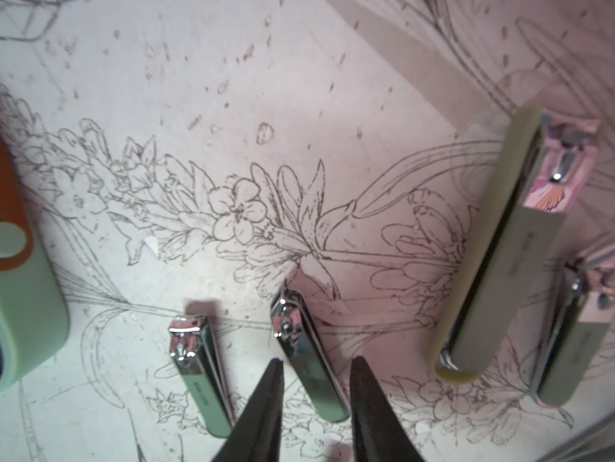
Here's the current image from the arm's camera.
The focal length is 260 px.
the small metal clipper grip opening (centimetres): 1.3
the small metal clipper z distance from camera (centimetres): 8.9
the small metal clipper real-world length (centimetres): 5.5
